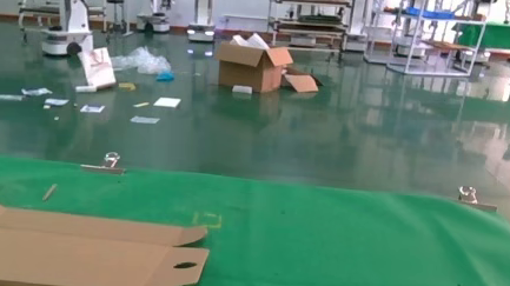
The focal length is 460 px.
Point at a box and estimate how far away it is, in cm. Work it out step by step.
Location: (251, 67)
Opposite edges: (219, 65), (281, 71)
Size in the image = √((281 − 219)² + (71 − 65)²) = 62 px
Real size ≈ 56.8 cm
Distance = focal length × real size ÷ size in the image = 460 × 56.8 ÷ 62 = 421.4 cm
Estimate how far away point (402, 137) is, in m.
3.31
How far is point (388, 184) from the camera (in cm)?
261.2
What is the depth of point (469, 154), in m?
3.06
